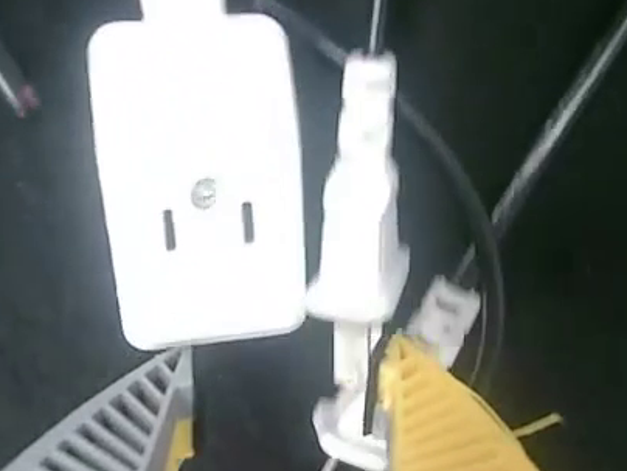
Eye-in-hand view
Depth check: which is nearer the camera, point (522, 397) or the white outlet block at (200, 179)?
The white outlet block at (200, 179) is closest.
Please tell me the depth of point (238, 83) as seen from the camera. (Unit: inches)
Close to 4.0 in.
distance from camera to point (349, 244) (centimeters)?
11.1 cm.
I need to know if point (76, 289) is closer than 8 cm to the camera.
No
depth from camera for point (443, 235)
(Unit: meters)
Somewhere near 0.131 m.
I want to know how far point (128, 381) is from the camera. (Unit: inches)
I'd estimate 4.3 in.
